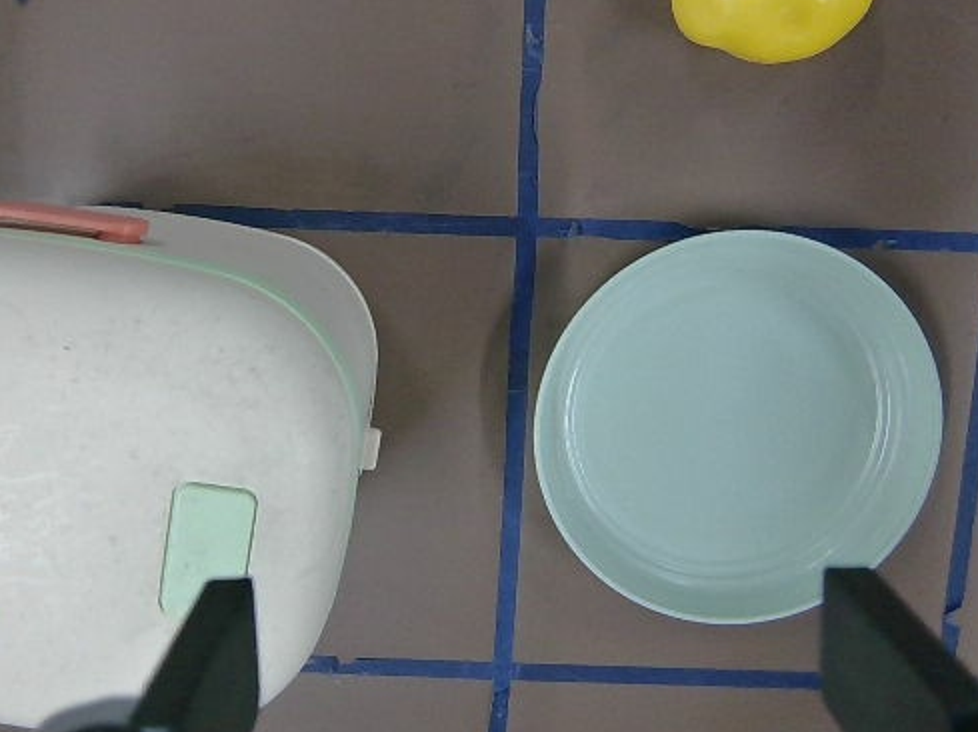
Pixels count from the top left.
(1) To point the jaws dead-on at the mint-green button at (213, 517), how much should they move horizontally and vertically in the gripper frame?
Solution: Left 9.1cm and down 3.5cm
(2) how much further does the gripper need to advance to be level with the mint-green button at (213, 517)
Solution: ~12.7cm
